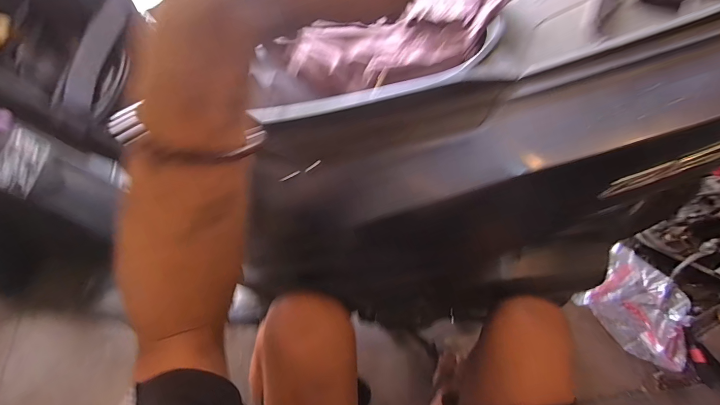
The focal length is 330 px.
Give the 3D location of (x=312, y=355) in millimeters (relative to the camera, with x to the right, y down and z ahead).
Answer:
(-51, 161, 343)

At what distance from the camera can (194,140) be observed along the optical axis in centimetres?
15.8

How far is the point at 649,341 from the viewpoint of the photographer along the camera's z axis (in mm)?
809

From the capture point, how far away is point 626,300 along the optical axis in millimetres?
854

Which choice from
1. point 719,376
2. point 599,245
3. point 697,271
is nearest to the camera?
point 599,245

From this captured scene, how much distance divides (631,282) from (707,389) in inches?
10.30

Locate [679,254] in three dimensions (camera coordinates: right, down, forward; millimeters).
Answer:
(863, 139, 878)

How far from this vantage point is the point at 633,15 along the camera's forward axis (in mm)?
269

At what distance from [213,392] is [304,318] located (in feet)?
0.486

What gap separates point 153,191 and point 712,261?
130.7 cm

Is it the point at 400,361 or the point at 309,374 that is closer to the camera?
the point at 309,374

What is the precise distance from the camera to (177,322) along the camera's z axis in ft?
0.761

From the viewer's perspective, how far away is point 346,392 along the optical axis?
1.169ft

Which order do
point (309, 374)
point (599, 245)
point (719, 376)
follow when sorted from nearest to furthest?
point (309, 374) < point (599, 245) < point (719, 376)

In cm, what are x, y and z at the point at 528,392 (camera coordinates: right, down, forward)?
(17.5, 19.7, 33.7)

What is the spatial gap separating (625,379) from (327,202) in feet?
3.004

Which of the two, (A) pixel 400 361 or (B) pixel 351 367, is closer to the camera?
(B) pixel 351 367

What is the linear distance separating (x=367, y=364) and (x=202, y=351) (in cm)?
61.5

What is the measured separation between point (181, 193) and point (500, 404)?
0.378 m

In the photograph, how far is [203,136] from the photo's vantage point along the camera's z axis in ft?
0.525

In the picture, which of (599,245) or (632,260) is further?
(632,260)

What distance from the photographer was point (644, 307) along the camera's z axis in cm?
84.3

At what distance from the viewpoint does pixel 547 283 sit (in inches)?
18.53
